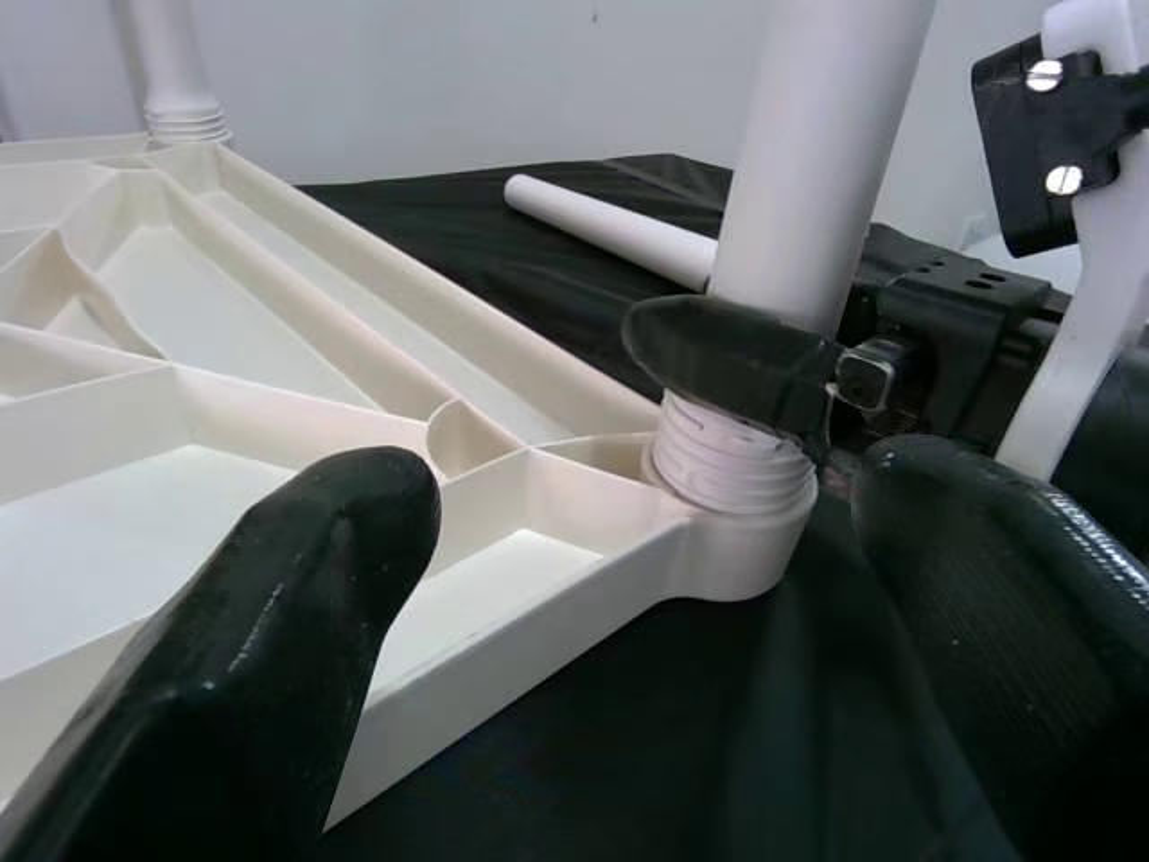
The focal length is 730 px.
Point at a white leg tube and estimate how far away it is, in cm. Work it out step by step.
Pixel: (182, 108)
Opposite edges: (145, 79), (202, 62)
Span in pixels = √((202 − 145)² + (79 − 62)²) = 59 px
Actual span ≈ 3.3 cm
Distance = focal length × actual span / span in pixels = 730 × 3.3 / 59 = 40.8 cm
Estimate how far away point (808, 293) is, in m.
0.177
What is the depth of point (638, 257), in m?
0.414
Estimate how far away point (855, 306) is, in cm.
18.5
